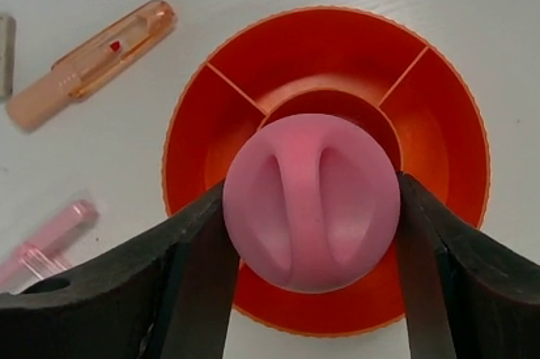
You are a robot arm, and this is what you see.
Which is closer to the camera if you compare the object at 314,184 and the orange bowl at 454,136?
The object at 314,184
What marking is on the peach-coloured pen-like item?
A small red mark
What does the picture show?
Black gripper fingers hold a round pink object with a raised ridge over a divided orange dish on a white surface, with pen-like items to the left.
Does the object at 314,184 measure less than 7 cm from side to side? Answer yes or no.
Yes
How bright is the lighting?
Rather dim
